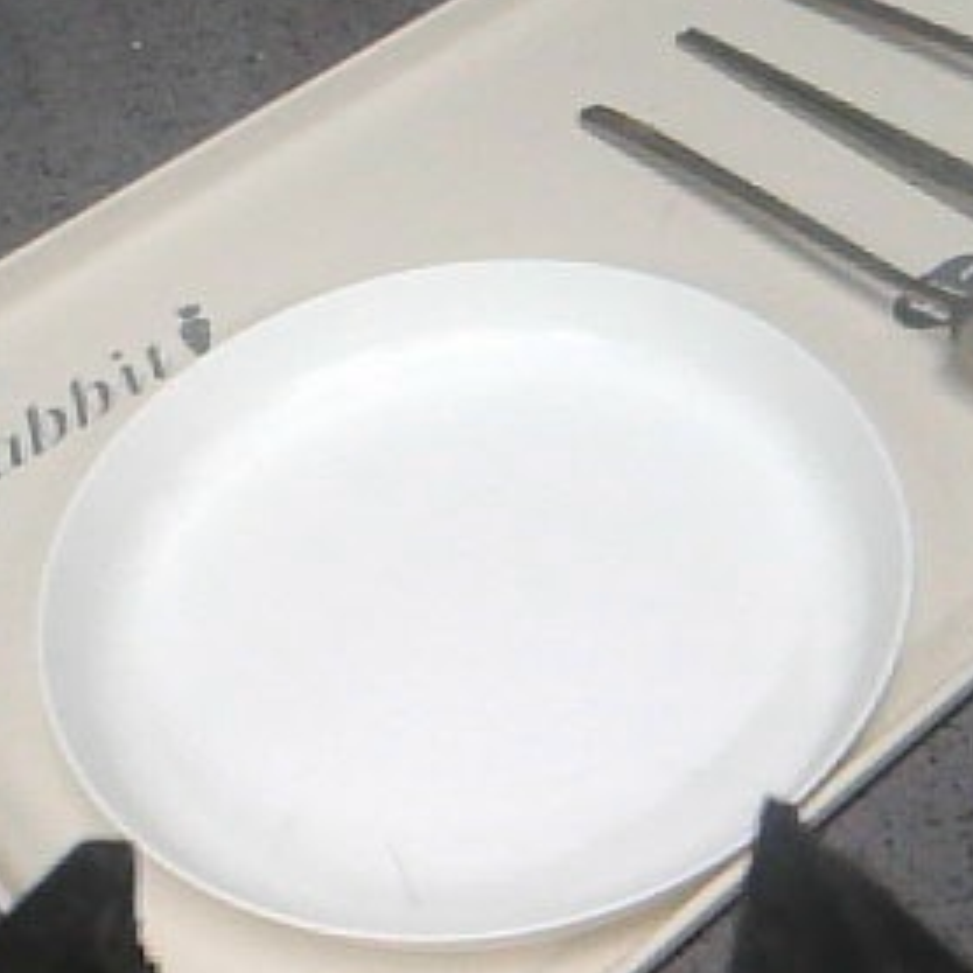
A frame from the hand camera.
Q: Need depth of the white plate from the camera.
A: 37.3 centimeters
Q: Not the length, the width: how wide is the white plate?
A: 18.2 centimeters
